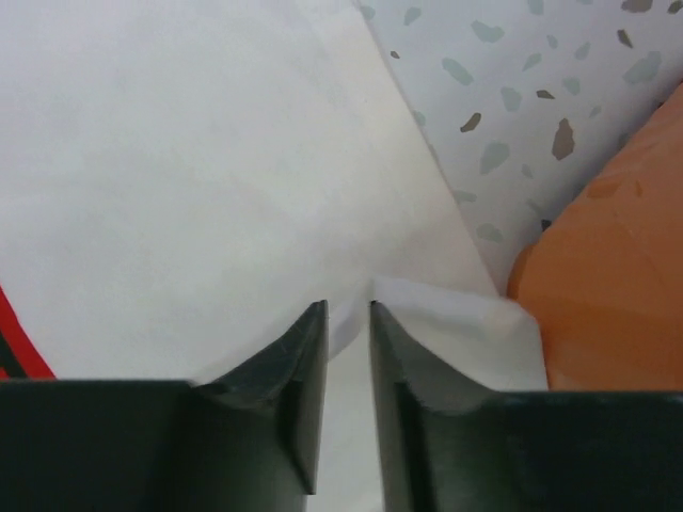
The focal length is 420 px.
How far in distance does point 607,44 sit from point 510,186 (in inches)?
3.87

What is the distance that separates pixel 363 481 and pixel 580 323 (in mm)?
142

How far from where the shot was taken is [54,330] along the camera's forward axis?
0.671ft

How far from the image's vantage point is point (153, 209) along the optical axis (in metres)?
0.208

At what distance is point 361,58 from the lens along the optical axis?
0.710 feet

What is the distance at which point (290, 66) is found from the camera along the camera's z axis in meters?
0.213

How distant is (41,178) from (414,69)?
0.195 metres

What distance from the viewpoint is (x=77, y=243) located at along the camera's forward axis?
204 millimetres

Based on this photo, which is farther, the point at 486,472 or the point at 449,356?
the point at 449,356

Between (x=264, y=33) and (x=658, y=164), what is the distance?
0.606 feet

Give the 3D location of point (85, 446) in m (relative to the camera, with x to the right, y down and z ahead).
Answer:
(-0.020, 0.014, 0.031)

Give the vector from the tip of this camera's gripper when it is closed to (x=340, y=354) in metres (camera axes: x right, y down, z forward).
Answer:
(-0.003, 0.030, 0.071)

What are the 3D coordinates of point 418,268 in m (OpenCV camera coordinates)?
(0.037, 0.003, 0.224)

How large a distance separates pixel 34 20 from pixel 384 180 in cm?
18.5

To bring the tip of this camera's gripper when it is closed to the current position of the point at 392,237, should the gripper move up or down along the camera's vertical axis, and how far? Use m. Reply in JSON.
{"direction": "up", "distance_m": 0.031}

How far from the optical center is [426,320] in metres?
0.212

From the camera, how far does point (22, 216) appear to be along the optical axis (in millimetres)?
201

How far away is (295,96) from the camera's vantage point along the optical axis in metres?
0.214

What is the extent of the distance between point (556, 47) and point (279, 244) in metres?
0.186

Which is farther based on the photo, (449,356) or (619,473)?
(449,356)

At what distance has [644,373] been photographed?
119 mm

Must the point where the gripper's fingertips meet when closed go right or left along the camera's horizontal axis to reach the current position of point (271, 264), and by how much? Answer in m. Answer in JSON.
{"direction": "left", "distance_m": 0.039}

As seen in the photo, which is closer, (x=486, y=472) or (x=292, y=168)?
(x=486, y=472)

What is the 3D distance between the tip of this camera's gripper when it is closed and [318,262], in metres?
0.072

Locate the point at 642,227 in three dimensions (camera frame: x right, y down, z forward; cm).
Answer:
(9.5, -1.1, 13.4)
